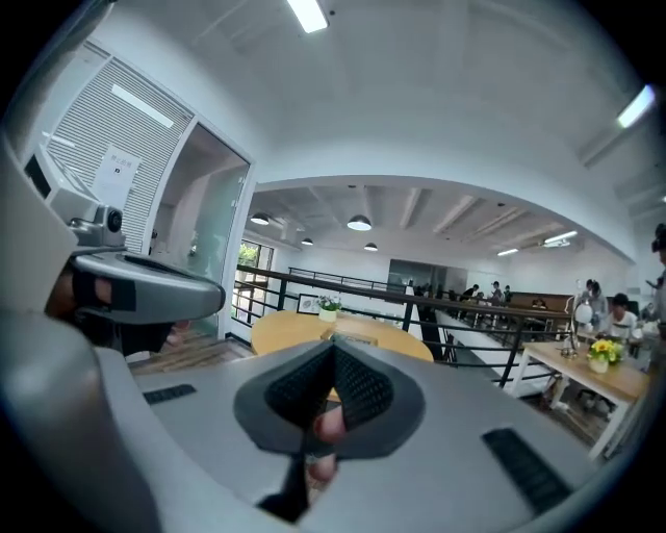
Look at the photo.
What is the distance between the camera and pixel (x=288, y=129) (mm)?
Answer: 1852 millimetres
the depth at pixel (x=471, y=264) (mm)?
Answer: 4619 millimetres
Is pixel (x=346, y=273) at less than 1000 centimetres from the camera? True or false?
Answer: true
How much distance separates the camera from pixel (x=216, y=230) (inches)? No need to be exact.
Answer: 65 inches
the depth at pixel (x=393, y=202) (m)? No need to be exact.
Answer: 4.09 metres
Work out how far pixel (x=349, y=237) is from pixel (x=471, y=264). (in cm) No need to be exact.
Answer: 482 centimetres
